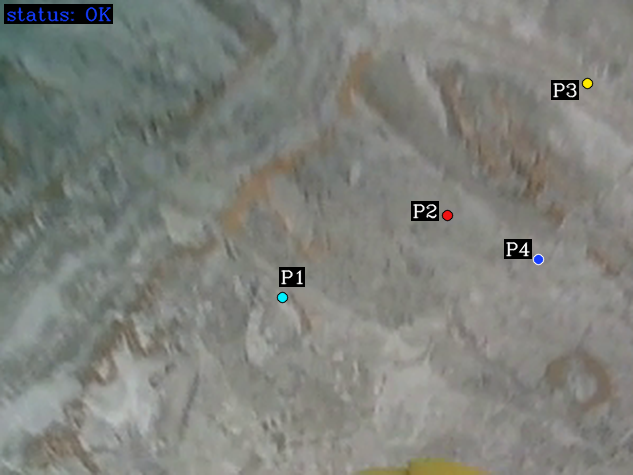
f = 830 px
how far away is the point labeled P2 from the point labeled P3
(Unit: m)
0.043

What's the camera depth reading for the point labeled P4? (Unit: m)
0.165

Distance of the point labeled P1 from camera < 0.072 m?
No

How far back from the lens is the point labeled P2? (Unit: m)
0.163

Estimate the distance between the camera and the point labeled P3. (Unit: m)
0.170

